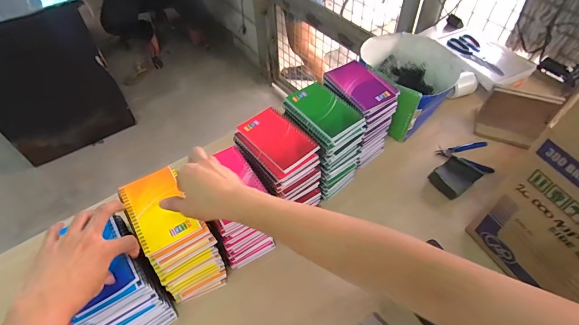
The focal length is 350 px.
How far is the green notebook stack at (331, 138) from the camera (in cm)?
71.4
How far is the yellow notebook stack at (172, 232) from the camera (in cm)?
60.1
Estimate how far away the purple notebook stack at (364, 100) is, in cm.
76.5
